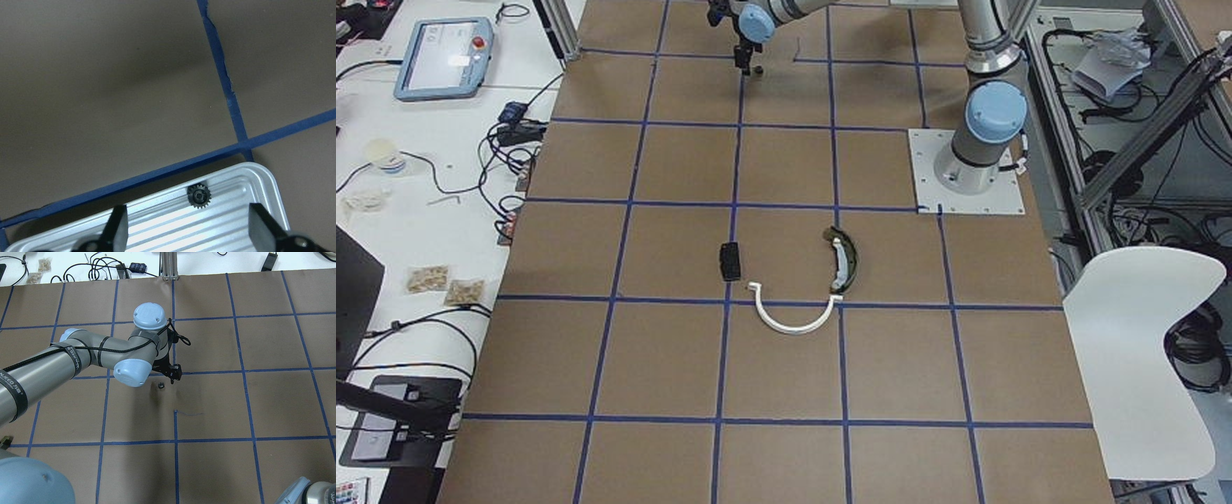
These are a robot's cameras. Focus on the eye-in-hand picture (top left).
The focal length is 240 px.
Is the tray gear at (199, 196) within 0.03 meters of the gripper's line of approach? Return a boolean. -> true
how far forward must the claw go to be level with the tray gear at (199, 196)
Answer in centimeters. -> Around 5.9 centimeters to go.
